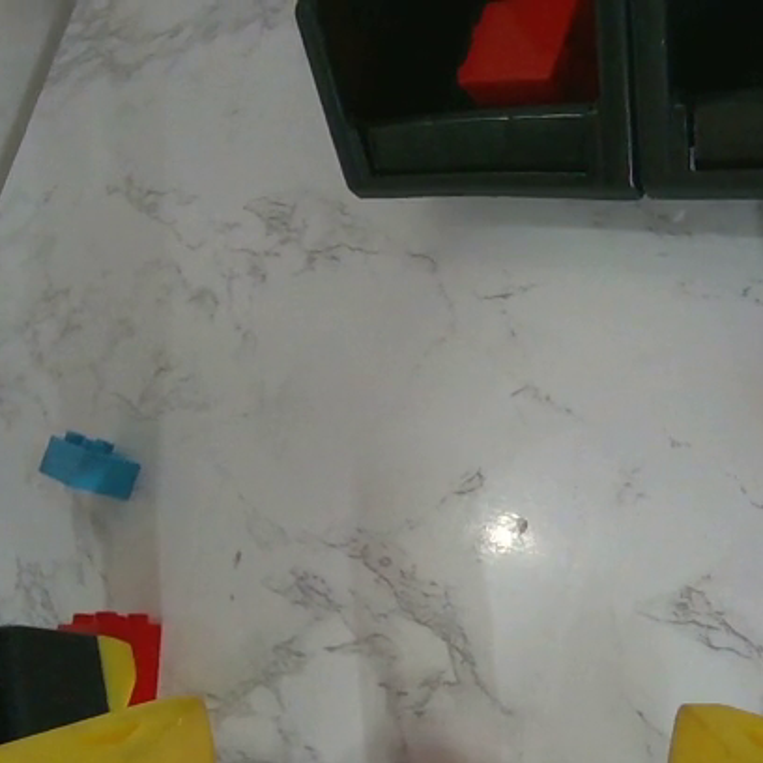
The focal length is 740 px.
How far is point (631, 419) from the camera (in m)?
0.236
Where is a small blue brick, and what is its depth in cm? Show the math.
Pixel: (88, 462)
Edges: (45, 450), (135, 480)
Span in the image = √((135 - 45)² + (480 - 450)²) = 95 px
Physical span ≈ 4.4 cm
Distance from the camera = focal length · physical span / span in the image = 740 · 4.4 / 95 = 34.3 cm
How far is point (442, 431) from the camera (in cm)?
27.5
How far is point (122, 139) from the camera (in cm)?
45.6
